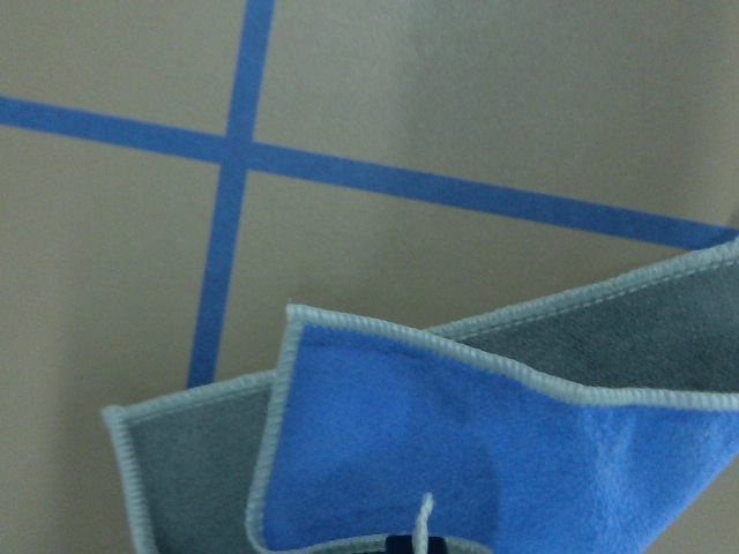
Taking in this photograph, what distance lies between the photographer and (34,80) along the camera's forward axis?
0.588 ft

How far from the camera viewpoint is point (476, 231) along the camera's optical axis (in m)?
0.181

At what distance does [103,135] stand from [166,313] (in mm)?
64

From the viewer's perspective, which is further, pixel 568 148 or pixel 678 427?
pixel 568 148

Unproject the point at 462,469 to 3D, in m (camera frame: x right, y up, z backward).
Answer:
(0.030, -0.063, -0.173)

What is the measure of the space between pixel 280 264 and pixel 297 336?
0.026m

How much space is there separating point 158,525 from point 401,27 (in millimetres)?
190

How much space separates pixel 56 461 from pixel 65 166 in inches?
4.12

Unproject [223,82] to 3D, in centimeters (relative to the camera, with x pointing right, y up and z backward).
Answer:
(-4.9, 6.4, -17.8)

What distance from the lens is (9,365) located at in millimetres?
188

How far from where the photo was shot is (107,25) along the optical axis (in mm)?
177

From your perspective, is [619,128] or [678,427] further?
[619,128]

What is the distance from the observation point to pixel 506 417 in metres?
0.167

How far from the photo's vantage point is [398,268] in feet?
0.599

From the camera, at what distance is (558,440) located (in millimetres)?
162

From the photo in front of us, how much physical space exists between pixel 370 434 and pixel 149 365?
0.081 metres

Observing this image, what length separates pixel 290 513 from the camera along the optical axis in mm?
180

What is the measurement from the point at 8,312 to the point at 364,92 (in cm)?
14.5

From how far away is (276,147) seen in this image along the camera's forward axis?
0.589 ft

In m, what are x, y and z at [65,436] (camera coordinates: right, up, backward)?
(-0.109, -0.058, -0.190)
